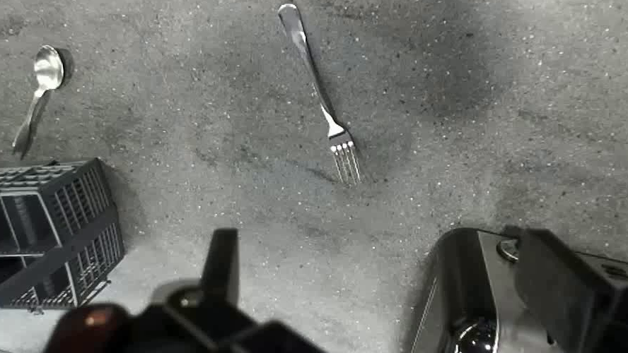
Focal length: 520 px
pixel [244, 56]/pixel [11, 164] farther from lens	pixel [11, 164]
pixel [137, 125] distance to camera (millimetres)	596
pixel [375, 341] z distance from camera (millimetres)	642
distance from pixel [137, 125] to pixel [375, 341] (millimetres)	389
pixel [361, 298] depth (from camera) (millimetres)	623
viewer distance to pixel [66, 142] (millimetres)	621
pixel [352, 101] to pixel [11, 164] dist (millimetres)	446
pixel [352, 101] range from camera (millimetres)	542
